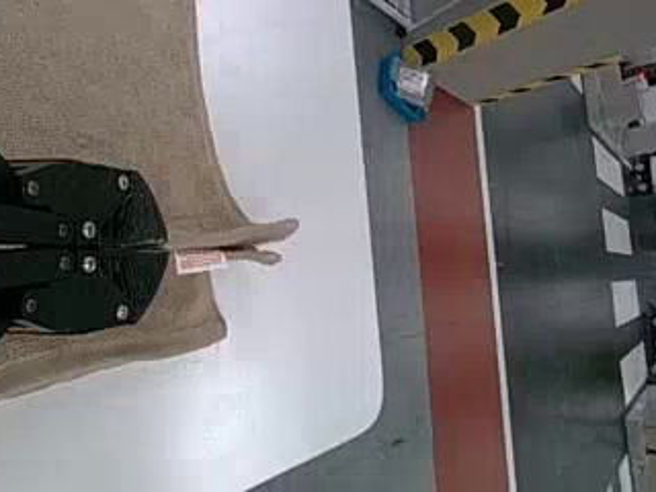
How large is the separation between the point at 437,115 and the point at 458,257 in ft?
2.574

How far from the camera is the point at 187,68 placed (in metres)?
0.309

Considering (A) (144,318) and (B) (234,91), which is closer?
(A) (144,318)

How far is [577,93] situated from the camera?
5.531 metres

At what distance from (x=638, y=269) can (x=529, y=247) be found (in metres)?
5.506

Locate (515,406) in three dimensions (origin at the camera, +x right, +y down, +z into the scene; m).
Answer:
(1.187, 1.022, 2.845)

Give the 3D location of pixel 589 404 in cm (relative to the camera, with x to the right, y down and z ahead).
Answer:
(248.6, 151.5, 428.0)

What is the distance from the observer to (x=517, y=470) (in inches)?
108.82

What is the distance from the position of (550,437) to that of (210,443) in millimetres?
3695

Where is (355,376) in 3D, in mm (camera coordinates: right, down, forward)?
(26, 123, 422)

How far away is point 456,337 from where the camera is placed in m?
2.328

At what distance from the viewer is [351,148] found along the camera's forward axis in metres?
0.457

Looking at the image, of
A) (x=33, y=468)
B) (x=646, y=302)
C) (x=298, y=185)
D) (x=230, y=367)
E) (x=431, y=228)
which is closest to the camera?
(x=33, y=468)

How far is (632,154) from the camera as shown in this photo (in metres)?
7.138

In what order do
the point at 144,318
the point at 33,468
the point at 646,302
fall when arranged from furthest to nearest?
the point at 646,302 → the point at 144,318 → the point at 33,468

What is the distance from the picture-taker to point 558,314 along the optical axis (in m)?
3.839

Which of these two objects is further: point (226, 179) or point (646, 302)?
point (646, 302)

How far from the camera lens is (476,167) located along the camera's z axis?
9.183 ft

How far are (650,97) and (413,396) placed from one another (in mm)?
7063

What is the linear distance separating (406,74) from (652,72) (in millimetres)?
7653

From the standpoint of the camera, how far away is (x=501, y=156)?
317.4 cm

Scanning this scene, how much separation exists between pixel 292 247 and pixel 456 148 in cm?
241.4

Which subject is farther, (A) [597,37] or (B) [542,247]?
(B) [542,247]
